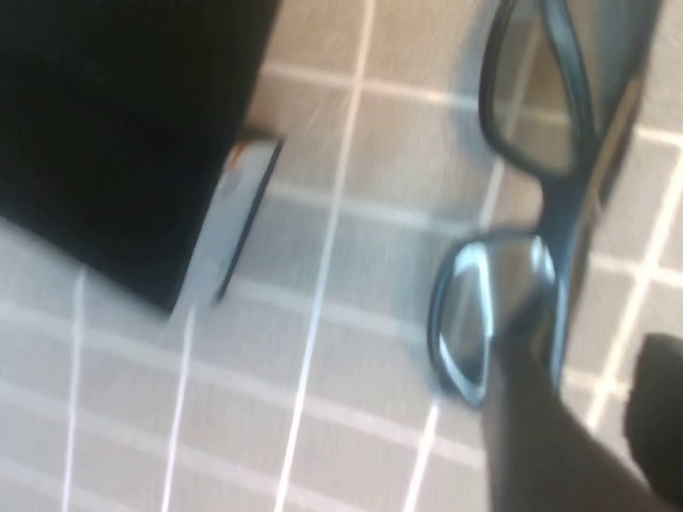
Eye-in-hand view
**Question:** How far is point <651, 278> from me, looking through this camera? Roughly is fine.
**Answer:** 19 cm

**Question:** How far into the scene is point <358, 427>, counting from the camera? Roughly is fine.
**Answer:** 23 cm

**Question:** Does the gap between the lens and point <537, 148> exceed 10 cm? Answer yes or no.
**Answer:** yes

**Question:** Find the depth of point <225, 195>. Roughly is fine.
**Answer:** 22 cm

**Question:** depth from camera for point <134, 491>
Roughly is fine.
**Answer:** 27 cm

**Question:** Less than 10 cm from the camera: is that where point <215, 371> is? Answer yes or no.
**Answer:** no

